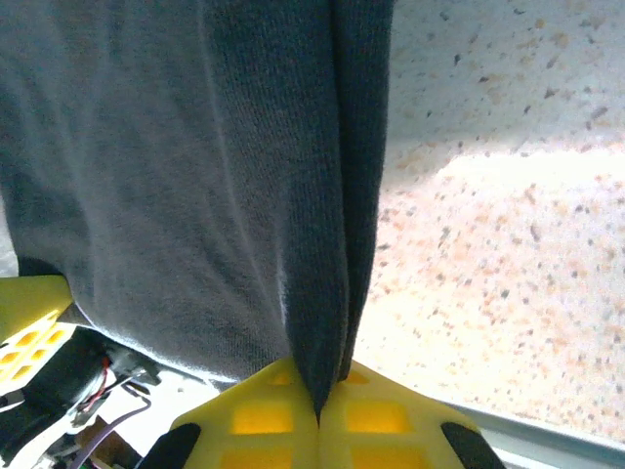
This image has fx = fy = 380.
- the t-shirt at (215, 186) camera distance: 5.6 inches
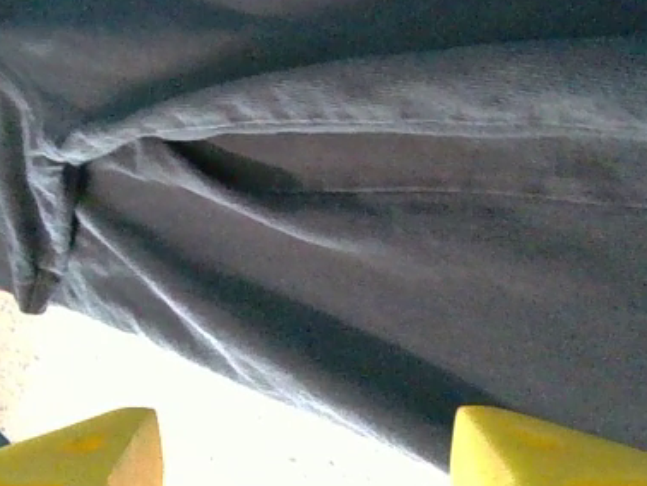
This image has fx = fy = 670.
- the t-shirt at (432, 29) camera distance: 7.2 inches
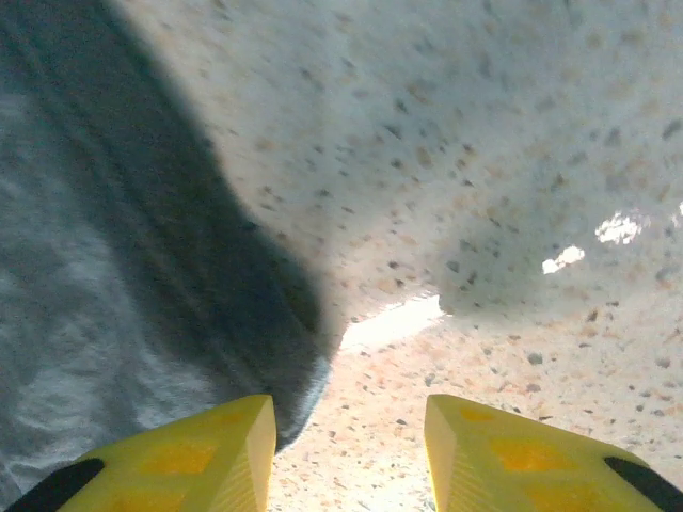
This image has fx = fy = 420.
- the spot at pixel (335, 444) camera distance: 5.6 inches
